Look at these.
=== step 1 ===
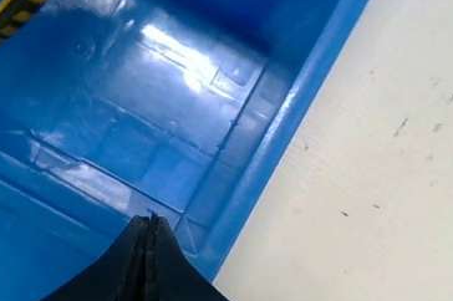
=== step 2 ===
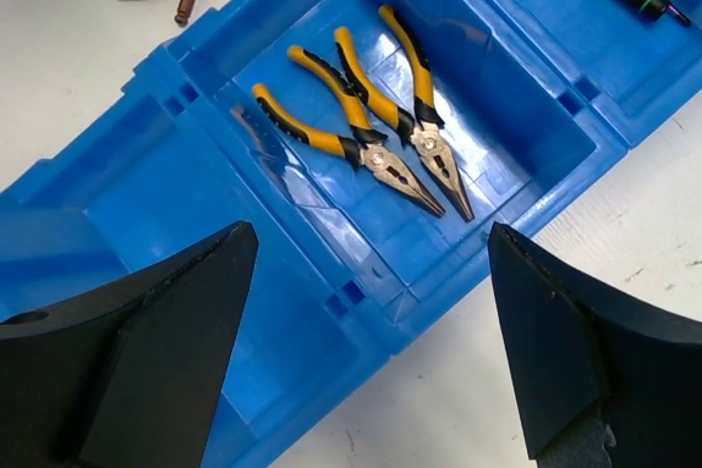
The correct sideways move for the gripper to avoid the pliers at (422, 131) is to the left.
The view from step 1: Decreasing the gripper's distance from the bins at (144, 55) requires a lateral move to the left.
